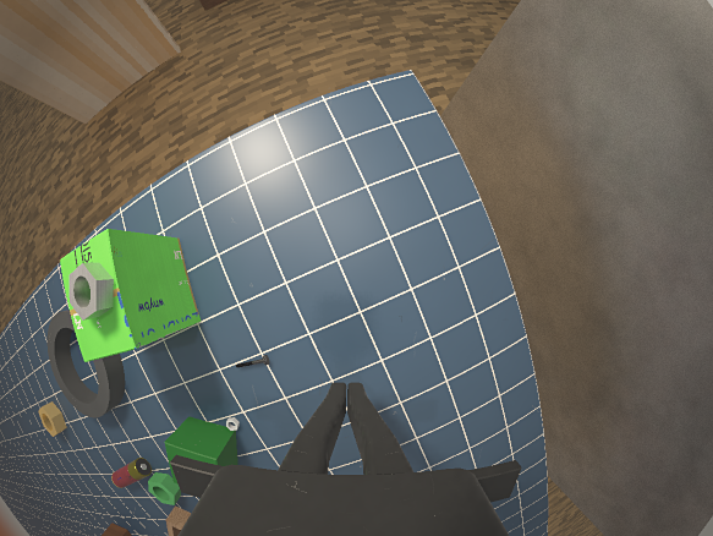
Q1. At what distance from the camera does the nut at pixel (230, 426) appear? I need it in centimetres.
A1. 18.9 centimetres

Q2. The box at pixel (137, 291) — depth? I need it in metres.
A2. 0.125 metres

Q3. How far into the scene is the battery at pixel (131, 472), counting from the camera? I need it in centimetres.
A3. 16.7 centimetres

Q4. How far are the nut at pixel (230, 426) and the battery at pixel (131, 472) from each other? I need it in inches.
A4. 5.8 inches

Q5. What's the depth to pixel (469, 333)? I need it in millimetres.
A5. 200 millimetres

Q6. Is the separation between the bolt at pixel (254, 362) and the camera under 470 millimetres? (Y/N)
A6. Y

